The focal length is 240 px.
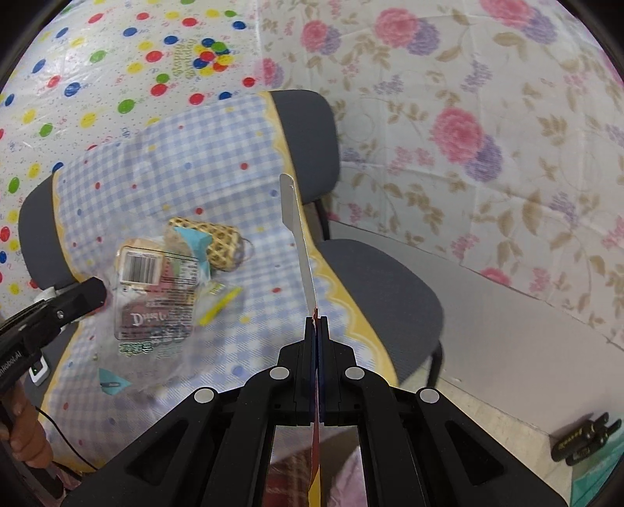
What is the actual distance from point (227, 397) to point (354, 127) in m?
0.602

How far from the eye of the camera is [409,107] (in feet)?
1.271

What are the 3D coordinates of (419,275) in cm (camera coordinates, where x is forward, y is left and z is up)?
(56.8, -26.5, -2.5)

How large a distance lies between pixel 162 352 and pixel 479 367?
0.709m

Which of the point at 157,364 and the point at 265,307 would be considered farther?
the point at 265,307

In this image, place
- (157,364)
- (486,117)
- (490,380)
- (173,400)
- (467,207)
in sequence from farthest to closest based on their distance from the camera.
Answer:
(490,380), (467,207), (486,117), (173,400), (157,364)

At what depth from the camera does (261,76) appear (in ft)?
2.034

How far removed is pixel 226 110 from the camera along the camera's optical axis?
407 mm

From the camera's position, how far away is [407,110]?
0.394m

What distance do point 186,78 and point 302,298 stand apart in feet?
2.347

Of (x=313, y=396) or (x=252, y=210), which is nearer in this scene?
(x=313, y=396)

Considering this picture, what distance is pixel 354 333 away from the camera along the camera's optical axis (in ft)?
0.914

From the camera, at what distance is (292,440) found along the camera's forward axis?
0.664 ft

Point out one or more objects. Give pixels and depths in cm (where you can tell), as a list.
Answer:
- blue checked cloth (163,187): 40.1 cm
- thin grey card sheet (296,230)

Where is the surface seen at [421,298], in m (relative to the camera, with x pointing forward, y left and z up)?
(0.314, -0.150, -0.046)

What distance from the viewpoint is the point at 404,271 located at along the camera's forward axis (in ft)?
1.207

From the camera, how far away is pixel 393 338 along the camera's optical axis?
0.267 metres

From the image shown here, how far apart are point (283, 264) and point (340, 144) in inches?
14.24
